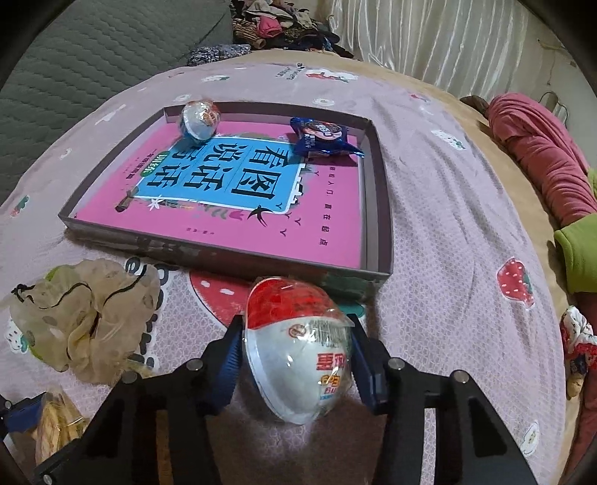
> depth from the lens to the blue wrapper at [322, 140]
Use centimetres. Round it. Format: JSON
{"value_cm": 20}
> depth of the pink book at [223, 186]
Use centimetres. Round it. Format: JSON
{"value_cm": 19}
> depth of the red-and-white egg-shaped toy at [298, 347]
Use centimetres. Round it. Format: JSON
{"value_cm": 8}
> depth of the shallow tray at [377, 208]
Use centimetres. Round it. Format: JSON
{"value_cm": 17}
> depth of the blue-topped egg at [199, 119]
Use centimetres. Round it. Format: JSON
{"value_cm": 20}
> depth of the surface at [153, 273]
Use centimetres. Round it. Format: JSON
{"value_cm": 12}
